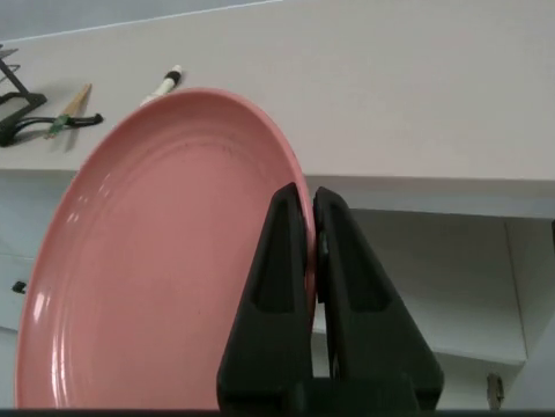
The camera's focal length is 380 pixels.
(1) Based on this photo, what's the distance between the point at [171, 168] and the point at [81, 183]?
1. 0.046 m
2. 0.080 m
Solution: 1. 0.046 m
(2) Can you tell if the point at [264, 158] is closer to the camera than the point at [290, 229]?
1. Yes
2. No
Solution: 2. No
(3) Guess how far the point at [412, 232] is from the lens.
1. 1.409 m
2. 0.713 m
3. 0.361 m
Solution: 2. 0.713 m
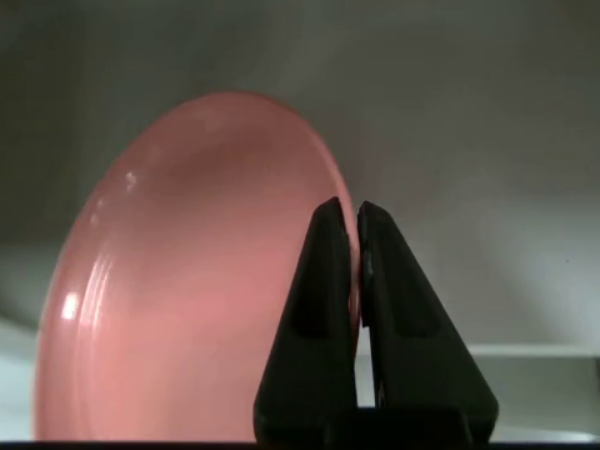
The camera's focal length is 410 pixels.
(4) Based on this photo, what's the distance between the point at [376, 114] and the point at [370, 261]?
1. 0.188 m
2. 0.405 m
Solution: 1. 0.188 m
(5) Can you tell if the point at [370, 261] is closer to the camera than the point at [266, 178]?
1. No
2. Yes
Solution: 2. Yes
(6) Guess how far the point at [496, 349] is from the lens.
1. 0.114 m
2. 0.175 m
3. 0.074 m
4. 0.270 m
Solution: 2. 0.175 m
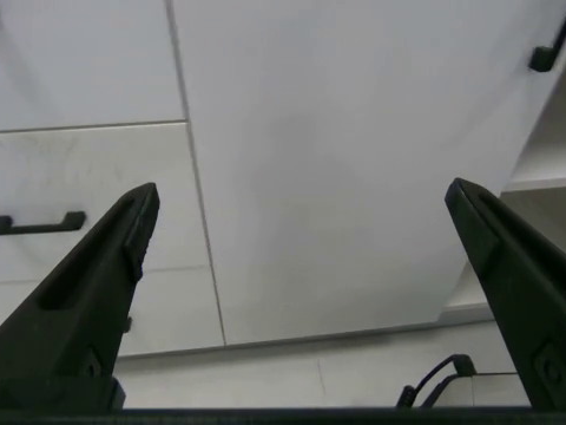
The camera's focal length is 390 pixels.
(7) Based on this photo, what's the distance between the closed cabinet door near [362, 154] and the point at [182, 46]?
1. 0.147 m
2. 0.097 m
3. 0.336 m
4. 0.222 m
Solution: 4. 0.222 m
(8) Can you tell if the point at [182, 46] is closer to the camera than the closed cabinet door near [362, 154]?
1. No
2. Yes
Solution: 2. Yes
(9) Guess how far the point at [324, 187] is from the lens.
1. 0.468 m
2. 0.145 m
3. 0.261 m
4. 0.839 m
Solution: 1. 0.468 m
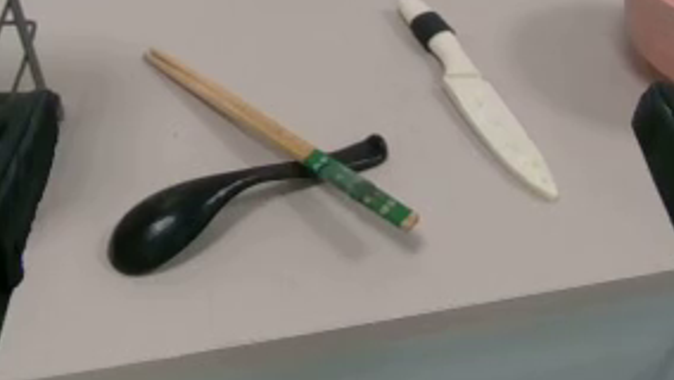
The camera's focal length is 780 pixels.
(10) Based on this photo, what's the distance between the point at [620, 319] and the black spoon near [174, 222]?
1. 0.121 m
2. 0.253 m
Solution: 2. 0.253 m
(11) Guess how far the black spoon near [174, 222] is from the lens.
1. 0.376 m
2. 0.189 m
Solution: 1. 0.376 m
